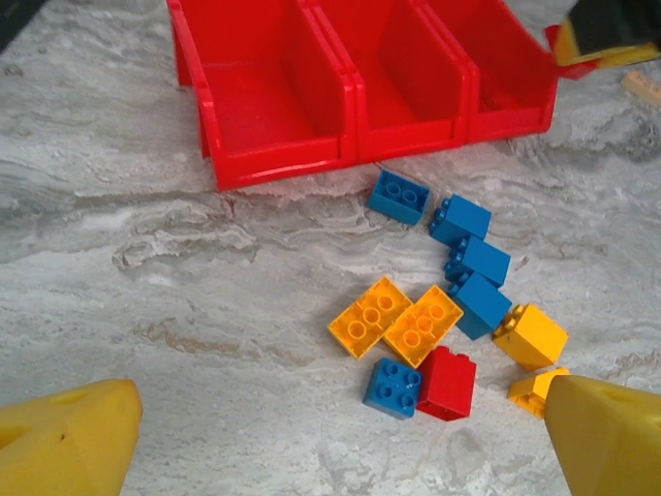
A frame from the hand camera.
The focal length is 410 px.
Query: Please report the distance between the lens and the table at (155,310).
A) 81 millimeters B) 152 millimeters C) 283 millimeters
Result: C)
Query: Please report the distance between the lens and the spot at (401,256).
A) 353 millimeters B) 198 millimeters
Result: A)
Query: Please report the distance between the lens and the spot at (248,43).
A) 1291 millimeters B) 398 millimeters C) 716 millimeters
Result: B)
